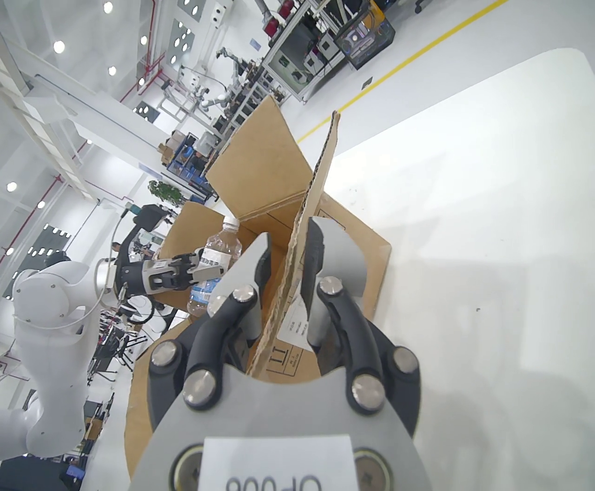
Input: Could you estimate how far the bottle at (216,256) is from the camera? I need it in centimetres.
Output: Approximately 38.2 centimeters.
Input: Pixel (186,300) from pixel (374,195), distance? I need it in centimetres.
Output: Approximately 42.8 centimeters.
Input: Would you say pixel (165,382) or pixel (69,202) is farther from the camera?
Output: Pixel (69,202).
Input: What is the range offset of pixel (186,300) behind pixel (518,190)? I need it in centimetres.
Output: Approximately 22.0 centimeters.
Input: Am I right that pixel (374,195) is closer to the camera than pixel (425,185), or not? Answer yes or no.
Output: No.
